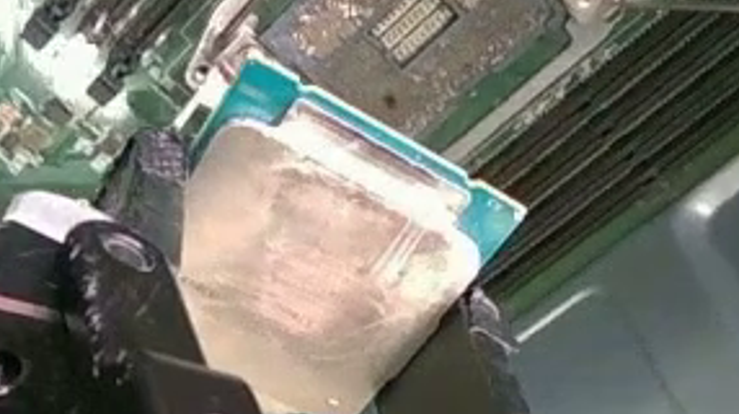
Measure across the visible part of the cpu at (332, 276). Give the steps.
Actual size ≈ 4.1 cm
Endpoints: (187, 189), (427, 333)
Apparent size = √((427 − 187)² + (333 − 189)²) = 280 px
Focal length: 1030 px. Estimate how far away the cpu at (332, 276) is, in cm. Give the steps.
Depth = focal length × actual size / apparent size = 1030 × 4.1 / 280 = 15.1 cm
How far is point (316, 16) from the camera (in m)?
0.255
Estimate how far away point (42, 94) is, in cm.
27.2
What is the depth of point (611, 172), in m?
0.278
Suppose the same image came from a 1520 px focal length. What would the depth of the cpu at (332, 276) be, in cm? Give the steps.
Depth = focal length × actual size / apparent size = 1520 × 4.1 / 280 = 22.3 cm
